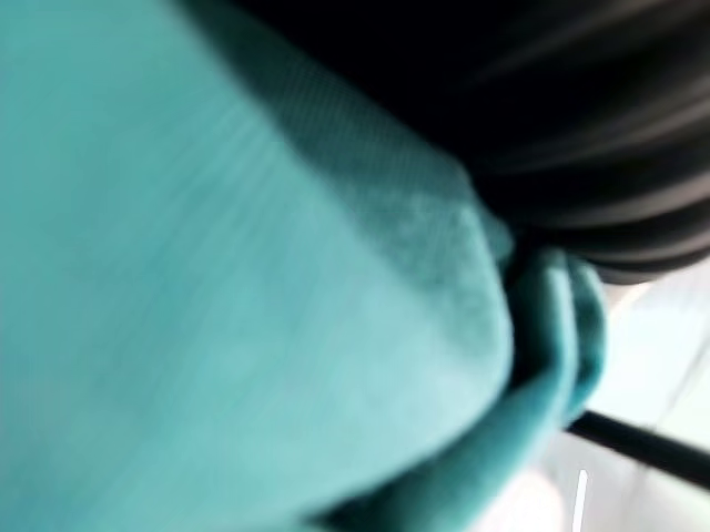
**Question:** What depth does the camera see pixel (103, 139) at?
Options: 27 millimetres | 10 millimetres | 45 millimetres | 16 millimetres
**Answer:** 45 millimetres

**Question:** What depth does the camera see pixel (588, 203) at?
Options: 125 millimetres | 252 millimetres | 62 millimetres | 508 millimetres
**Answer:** 62 millimetres

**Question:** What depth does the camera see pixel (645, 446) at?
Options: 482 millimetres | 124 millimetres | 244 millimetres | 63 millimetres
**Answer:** 124 millimetres

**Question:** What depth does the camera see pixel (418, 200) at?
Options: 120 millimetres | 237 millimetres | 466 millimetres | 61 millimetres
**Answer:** 61 millimetres

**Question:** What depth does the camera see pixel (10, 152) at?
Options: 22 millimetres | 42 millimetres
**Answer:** 42 millimetres

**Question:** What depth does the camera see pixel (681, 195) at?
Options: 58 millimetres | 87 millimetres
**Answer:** 58 millimetres

